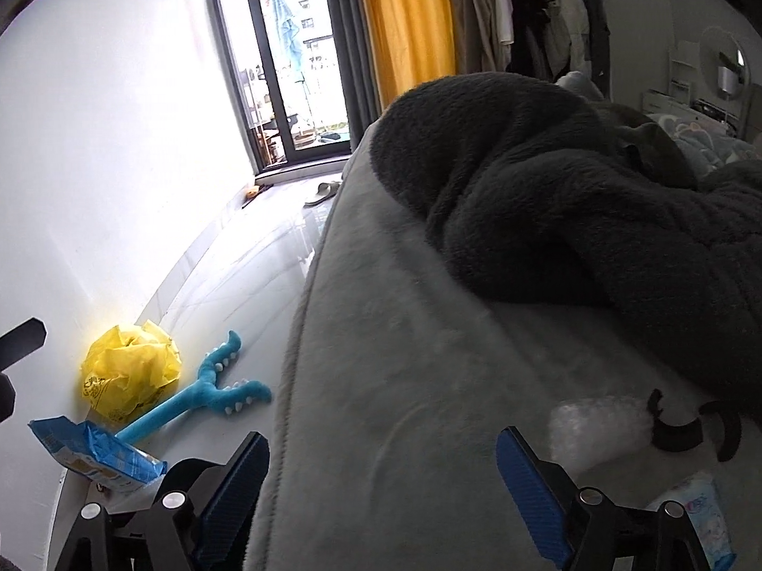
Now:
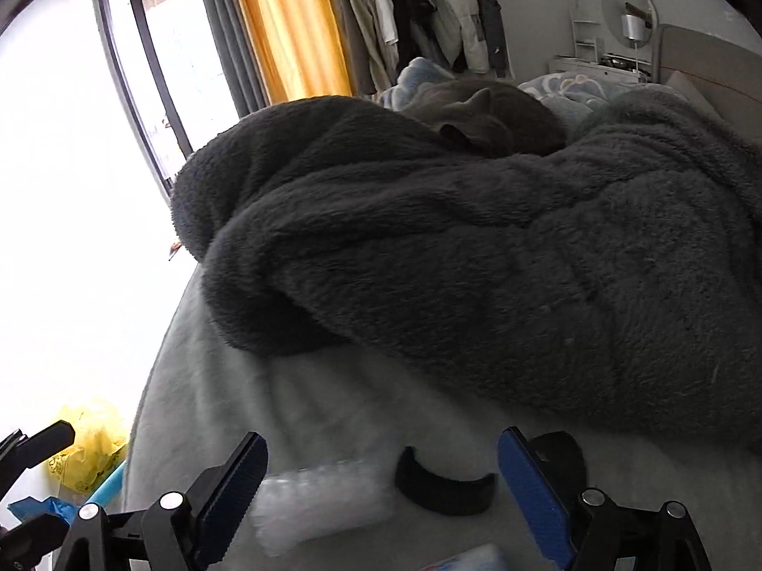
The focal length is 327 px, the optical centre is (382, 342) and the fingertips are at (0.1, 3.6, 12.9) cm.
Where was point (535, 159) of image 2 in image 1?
[705, 198]
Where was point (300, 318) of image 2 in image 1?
[542, 270]
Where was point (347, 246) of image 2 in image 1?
[638, 220]
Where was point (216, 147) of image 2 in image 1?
[462, 88]
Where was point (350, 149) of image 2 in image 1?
[589, 140]
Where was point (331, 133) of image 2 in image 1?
[574, 120]
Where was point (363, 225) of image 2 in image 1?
[649, 209]
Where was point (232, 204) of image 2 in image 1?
[487, 147]
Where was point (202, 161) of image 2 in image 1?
[448, 94]
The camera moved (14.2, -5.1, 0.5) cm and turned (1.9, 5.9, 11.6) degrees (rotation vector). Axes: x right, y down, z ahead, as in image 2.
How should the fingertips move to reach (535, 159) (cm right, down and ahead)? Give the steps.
In image 1: (705, 198)
Lens distortion: too large to triangulate
Depth by eye ≈ 19.8 cm
Right of the camera ≈ 11.5 cm
Down from the camera ≈ -13.8 cm
Offset = (right, down, depth) - fingertips = (11.5, -13.8, 19.8) - (0.1, 3.6, 12.9) = (11.4, -17.4, 6.9) cm
Would closing now pinch that exact spot? no
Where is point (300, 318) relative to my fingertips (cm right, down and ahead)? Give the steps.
In image 1: (542, 270)
Lens distortion: too large to triangulate
Depth by eye ≈ 21.3 cm
Right of the camera = (x - centre x) × depth / focal length = (300 - 382) × 21.3 / 327 = -5.3 cm
Down from the camera = (y - centre y) × depth / focal length = (318 - 342) × 21.3 / 327 = -1.6 cm
Offset = (right, down, depth) - fingertips = (-5.3, -1.6, 21.3) - (0.1, 3.6, 12.9) = (-5.4, -5.2, 8.4) cm
Would closing now pinch that exact spot? no
